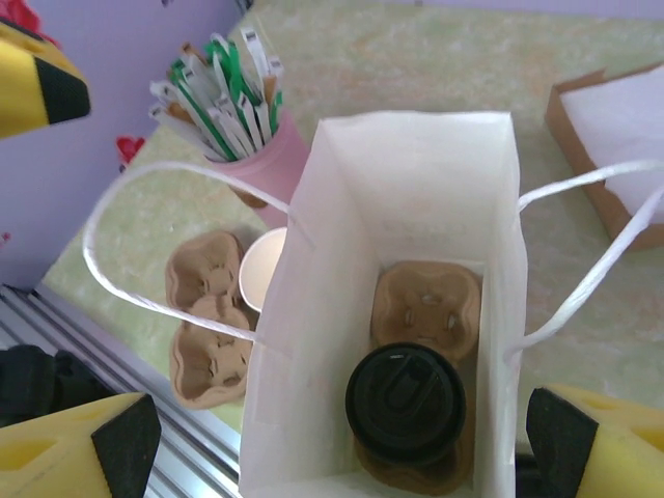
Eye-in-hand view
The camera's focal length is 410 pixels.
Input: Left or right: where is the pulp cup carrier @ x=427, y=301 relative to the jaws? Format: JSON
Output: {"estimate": "right"}
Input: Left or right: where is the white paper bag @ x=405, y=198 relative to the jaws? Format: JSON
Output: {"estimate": "right"}
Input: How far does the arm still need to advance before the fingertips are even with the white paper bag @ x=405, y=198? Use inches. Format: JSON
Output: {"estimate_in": 9.2}
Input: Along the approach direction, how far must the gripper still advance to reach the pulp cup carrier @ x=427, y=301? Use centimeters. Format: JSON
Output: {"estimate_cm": 31.0}
